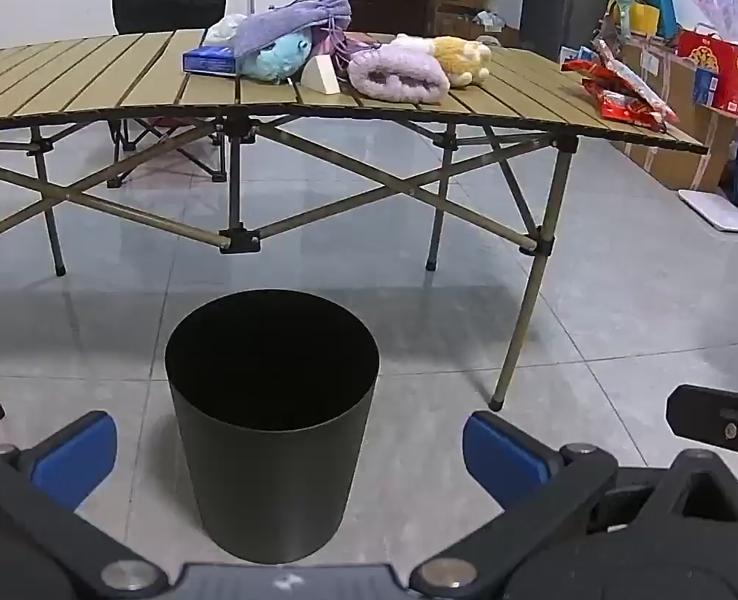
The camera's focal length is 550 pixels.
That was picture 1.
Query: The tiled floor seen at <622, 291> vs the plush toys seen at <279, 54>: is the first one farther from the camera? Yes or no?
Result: Yes.
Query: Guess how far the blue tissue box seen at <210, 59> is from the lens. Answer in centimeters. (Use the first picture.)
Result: 55.7 centimeters.
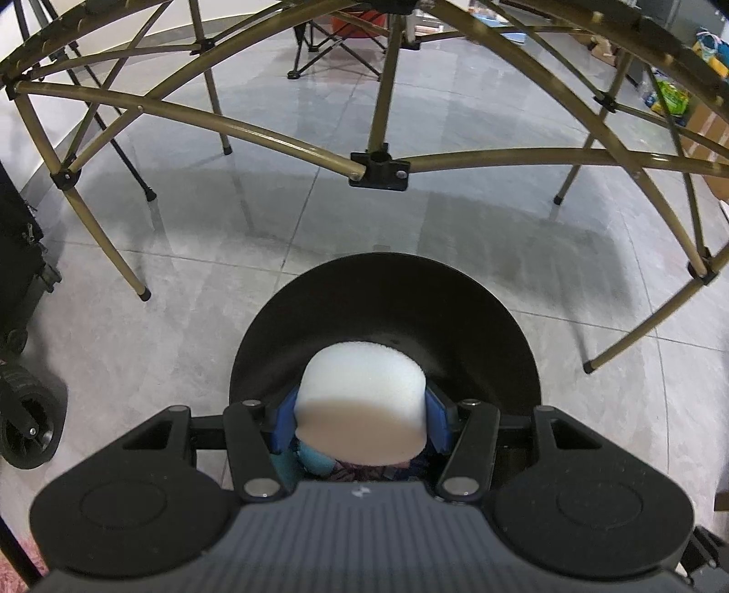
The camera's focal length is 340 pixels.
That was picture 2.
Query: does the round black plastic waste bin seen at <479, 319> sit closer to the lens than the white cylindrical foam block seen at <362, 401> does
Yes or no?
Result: No.
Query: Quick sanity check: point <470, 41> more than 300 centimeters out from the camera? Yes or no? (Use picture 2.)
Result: No.
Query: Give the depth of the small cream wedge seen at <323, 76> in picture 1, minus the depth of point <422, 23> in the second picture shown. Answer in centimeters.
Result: -69.8 centimeters.
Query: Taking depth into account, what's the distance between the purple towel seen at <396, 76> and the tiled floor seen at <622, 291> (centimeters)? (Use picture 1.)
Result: 95.3 centimeters.
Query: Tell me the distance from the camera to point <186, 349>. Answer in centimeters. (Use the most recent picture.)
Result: 50.0 centimeters.
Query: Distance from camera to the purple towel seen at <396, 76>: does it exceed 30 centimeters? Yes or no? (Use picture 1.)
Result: Yes.
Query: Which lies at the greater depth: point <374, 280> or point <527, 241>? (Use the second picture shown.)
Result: Point <527, 241>.
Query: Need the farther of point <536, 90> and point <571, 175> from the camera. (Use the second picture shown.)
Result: Point <536, 90>.
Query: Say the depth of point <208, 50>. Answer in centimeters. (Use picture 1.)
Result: 57.7 centimeters.
